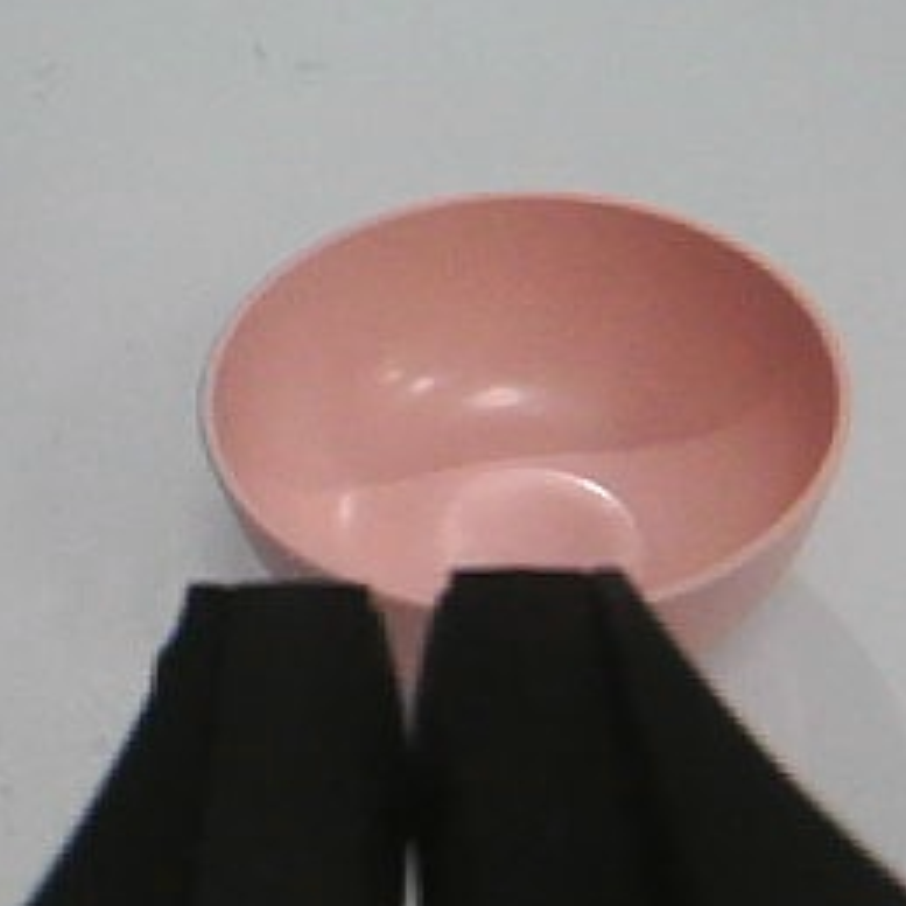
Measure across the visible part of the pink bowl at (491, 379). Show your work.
True size ≈ 12.9 cm
Edges: (208, 441), (844, 410)
Size in pixels = √((844 − 208)² + (441 − 410)²) = 637 px
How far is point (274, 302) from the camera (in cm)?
39.1
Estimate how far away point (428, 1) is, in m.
0.622
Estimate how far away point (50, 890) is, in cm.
8.2
